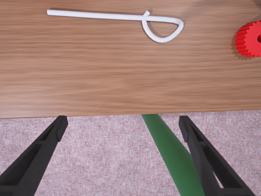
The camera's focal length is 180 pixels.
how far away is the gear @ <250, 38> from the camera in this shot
21.4 cm
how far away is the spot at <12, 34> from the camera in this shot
20.6 cm
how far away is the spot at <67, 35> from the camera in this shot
21.1 cm
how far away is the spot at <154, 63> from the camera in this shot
22.7 cm
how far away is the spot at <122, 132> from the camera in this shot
118.0 cm
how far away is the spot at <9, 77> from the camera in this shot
21.5 cm
